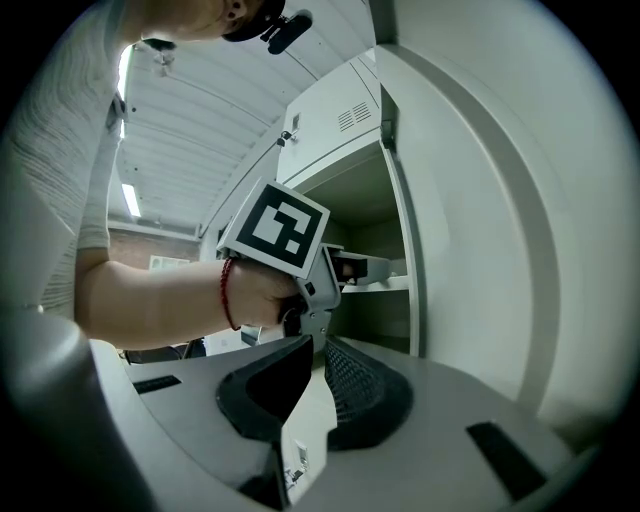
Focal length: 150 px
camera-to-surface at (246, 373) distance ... 54 millimeters
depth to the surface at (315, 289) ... 119 millimeters
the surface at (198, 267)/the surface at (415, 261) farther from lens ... the surface at (415, 261)
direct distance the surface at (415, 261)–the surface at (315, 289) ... 116 millimeters
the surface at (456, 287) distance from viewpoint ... 87 millimeters
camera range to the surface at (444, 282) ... 104 millimeters
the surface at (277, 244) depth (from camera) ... 107 millimeters
